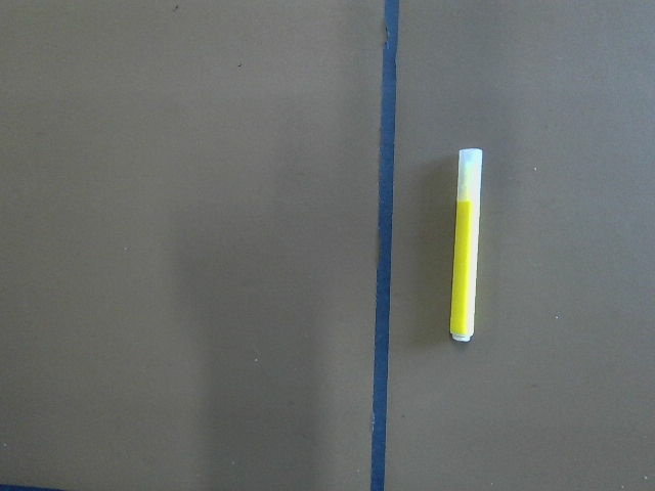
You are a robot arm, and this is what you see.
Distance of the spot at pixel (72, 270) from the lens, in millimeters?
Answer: Estimated at 368 millimeters.
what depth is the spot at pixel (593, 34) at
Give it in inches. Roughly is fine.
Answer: Close to 13 inches.
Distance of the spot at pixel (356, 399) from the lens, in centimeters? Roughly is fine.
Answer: The spot at pixel (356, 399) sits about 35 centimeters away.
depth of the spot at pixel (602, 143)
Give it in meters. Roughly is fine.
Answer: That's 0.32 meters.
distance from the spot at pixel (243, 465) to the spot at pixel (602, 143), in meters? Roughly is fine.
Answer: My estimate is 0.35 meters.
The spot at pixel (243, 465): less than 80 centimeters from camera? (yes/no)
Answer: Yes.
